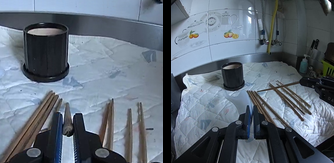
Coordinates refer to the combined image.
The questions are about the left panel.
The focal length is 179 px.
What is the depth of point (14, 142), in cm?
24.9
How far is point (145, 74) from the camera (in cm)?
44.2
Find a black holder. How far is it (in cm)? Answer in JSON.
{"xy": [46, 50], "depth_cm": 37.4}
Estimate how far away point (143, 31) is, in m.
0.50
